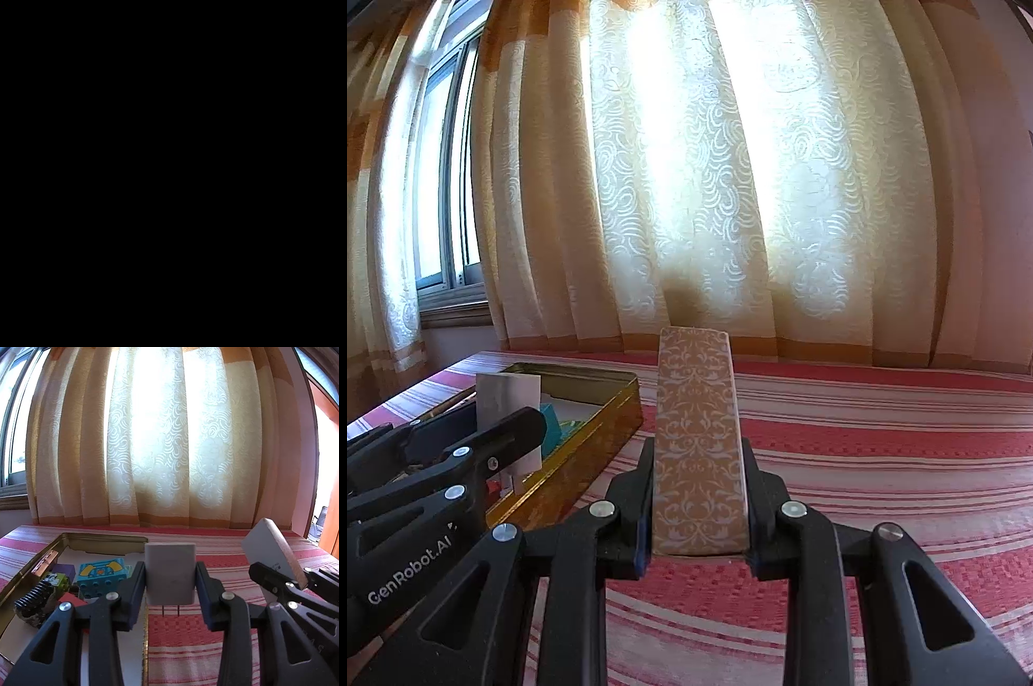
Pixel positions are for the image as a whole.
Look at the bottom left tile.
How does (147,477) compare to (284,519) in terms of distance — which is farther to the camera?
(284,519)

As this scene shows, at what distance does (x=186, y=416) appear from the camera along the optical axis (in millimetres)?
394

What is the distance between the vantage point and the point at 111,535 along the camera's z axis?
0.311 m

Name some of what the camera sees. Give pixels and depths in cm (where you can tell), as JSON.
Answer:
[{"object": "blue toy block", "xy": [101, 572], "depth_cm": 17.0}, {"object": "black coil spring", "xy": [35, 598]}, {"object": "white plug adapter", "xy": [171, 571], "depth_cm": 10.6}, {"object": "open gold tin", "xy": [101, 541], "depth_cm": 30.5}, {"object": "purple block", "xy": [66, 571]}]

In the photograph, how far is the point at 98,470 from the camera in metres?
0.415

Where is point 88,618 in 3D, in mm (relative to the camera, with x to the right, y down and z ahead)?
(-41, 50, 61)

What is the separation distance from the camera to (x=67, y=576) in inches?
7.44

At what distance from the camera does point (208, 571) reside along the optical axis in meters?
0.295

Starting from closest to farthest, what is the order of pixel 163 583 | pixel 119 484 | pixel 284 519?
pixel 163 583 → pixel 119 484 → pixel 284 519

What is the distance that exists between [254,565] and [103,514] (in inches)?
17.54

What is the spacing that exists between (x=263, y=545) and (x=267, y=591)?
0.140 feet

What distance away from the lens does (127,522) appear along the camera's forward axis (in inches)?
19.06

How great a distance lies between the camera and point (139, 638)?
0.140m

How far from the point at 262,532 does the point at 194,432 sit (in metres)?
0.417

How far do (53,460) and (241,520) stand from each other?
669 mm

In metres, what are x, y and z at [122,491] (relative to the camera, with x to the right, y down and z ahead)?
(-0.134, -0.074, 0.441)

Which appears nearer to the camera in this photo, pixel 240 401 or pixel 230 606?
pixel 230 606

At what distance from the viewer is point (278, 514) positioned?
0.555 meters
